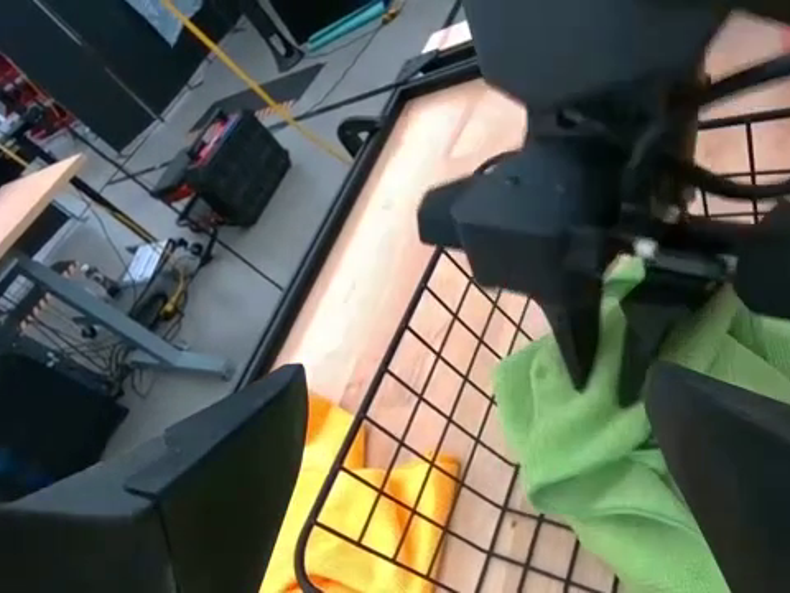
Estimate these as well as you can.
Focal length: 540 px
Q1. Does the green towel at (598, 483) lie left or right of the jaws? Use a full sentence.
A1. In the photo, the green towel at (598, 483) is found to the right of the gripper.

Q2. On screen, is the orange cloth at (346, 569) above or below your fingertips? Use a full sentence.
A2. The orange cloth at (346, 569) appears below the fingertips in the photo.

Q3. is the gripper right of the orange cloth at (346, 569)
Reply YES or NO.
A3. YES

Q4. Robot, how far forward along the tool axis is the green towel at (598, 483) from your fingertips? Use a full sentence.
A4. The along-axis distance from the fingertips to the green towel at (598, 483) works out to 11.3 cm.

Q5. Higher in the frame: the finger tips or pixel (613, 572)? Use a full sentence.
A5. In the frame, the finger tips appear higher than pixel (613, 572).

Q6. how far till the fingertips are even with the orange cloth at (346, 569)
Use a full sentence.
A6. Ignoring sideways offset, the orange cloth at (346, 569) is ahead of the fingertips along the gripper's axis by 17.7 cm.

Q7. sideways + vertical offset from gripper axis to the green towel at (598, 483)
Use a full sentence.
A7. Aligning the claw with the green towel at (598, 483) in the gripper's frame takes 7.2 cm right and 11.2 cm down.

